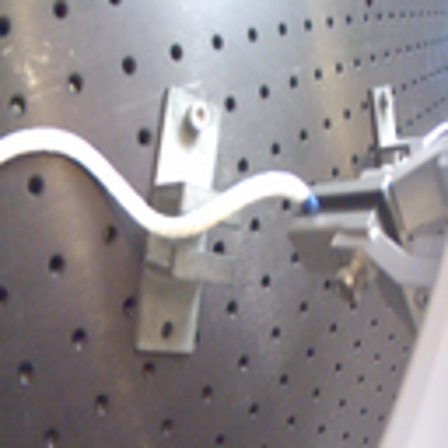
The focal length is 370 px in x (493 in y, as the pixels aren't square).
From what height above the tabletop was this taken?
0.149 meters.

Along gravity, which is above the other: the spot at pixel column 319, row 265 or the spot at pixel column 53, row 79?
The spot at pixel column 319, row 265.

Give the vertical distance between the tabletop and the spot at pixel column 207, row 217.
0.037 meters.

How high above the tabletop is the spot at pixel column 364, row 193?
0.082 meters.

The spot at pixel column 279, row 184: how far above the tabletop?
0.056 meters.

